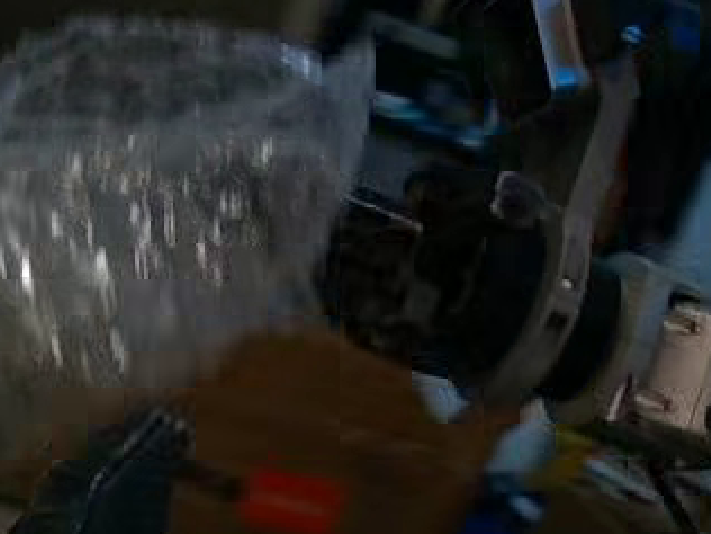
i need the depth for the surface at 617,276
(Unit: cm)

26.4

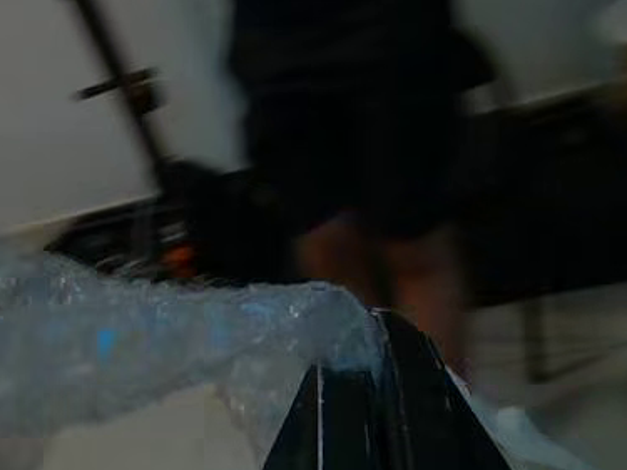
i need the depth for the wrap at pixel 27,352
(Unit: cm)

12.5

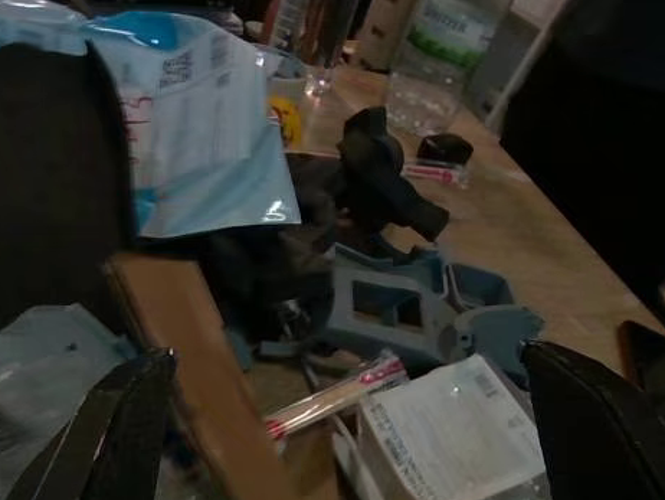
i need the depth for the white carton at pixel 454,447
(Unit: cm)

21.5

